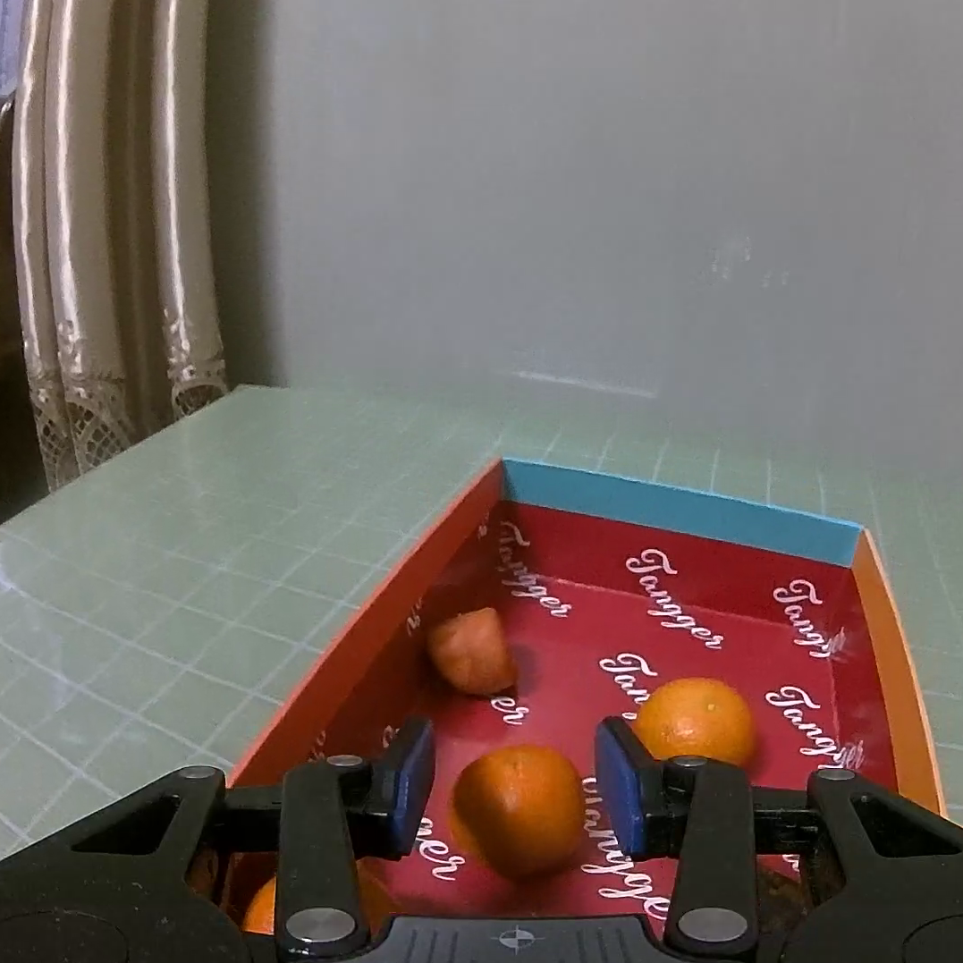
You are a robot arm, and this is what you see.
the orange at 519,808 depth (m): 0.16
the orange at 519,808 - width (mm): 33
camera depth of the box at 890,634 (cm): 20
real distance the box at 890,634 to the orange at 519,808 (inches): 5
